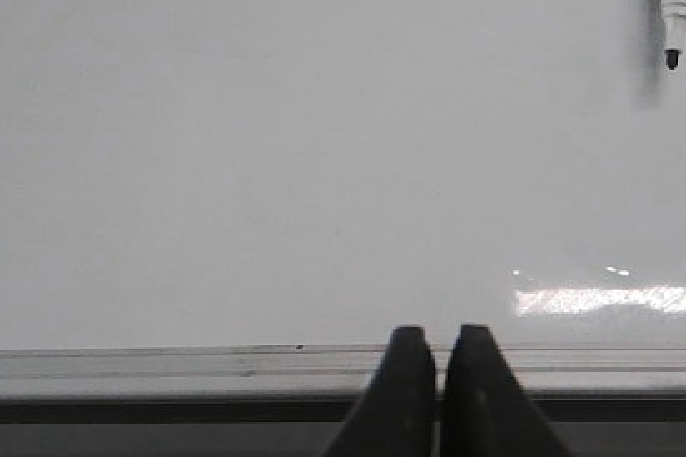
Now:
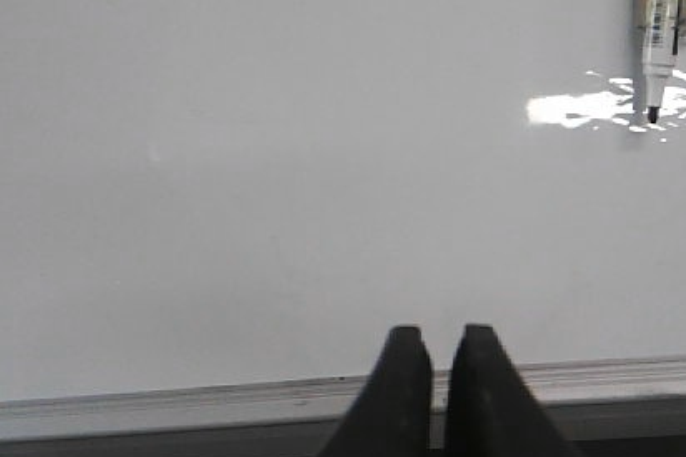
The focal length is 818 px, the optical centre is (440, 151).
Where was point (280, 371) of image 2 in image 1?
[228, 333]
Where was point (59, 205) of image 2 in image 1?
[4, 127]
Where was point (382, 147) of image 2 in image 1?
[373, 88]
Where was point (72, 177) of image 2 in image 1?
[25, 98]
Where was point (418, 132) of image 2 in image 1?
[414, 74]
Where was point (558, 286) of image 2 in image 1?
[561, 252]
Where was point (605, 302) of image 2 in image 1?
[614, 274]
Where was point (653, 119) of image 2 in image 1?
[672, 65]
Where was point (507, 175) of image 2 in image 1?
[508, 126]
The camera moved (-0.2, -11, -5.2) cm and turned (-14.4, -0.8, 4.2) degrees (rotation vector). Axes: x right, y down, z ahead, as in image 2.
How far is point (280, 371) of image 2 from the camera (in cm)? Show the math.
Match in image 1: (228, 333)
Lens distortion: small
With the camera's turn undone = (228, 333) rotated by (14.4, 0.8, -4.2) degrees = (251, 139)
Shift in y = 139 - 371 = -232 px
Pixels from centre = 139 - 151 = -12 px
Depth = (focal length * move down - pixels from centre * move ahead) / shift = (818 * (-11) - (-12) * (-5.2)) / (-232) = (-8998 - 62.4) / (-232) = -9060.4 / (-232) = 39.1 cm
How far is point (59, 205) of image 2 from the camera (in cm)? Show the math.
Match in image 1: (4, 127)
Lens distortion: small
With the camera's turn undone = (4, 127) rotated by (14.4, 0.8, -4.2) degrees = (-5, -50)
Shift in y = -50 - 205 = -255 px
Pixels from centre = -50 - 151 = -201 px
Depth = (focal length * move down - pixels from centre * move ahead) / shift = (818 * (-11) - (-201) * (-5.2)) / (-255) = (-8998 - 1045.2) / (-255) = -10043.2 / (-255) = 39.4 cm
